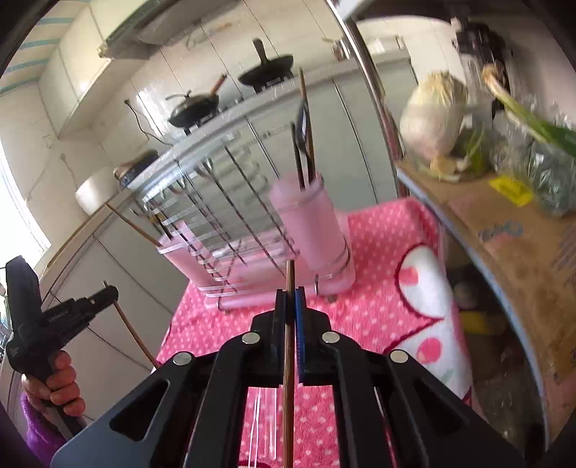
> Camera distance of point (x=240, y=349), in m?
0.072 metres
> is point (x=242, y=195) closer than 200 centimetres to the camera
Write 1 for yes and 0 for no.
1
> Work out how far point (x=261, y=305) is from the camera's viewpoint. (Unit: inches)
14.0 inches
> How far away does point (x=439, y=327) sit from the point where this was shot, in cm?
18.8 centimetres
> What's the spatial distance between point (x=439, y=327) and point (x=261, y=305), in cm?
27.0 centimetres
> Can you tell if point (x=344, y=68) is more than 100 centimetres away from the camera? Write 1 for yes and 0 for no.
0
